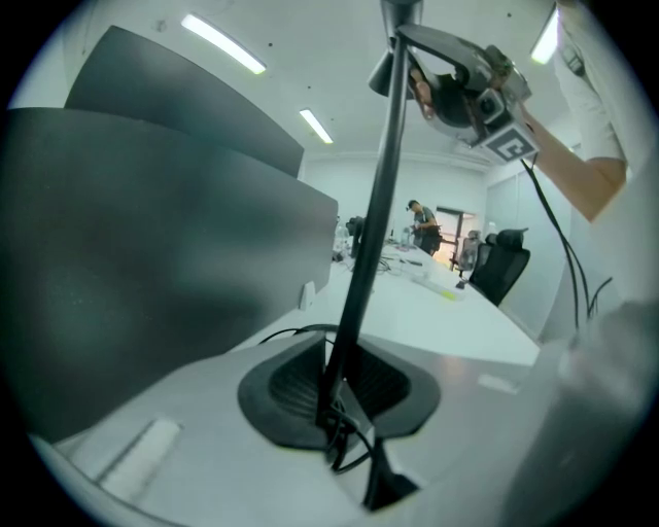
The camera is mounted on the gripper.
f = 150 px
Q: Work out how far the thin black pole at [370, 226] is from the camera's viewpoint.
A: 0.07 meters
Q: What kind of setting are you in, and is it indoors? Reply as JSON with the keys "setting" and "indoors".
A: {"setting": "office or workroom", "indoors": true}
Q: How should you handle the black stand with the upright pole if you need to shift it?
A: Grip the pole firmly low down, keep it upright and move it slowly so its cables don't snag.
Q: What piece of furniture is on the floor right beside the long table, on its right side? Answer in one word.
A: Chair
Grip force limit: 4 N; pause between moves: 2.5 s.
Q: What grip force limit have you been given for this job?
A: 4 N
